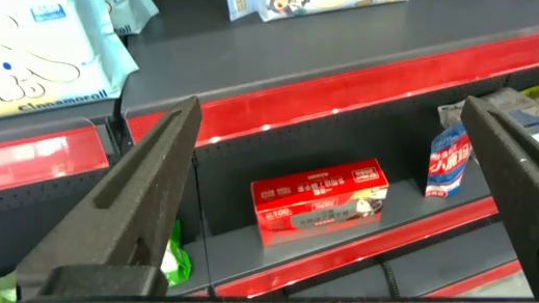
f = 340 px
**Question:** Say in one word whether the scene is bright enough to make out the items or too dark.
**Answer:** Bright

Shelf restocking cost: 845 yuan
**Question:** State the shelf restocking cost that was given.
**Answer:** 845 yuan

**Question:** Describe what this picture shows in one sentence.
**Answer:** Two dark gripper fingers frame a dark store shelf with red edging that holds a red box and several packaged goods.

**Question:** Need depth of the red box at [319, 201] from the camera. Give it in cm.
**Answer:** About 59.4 cm.

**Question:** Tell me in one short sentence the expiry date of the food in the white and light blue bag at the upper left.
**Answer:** I can't tell its expiry date from the photo.

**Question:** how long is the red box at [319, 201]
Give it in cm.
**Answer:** Probably 23.8 cm.

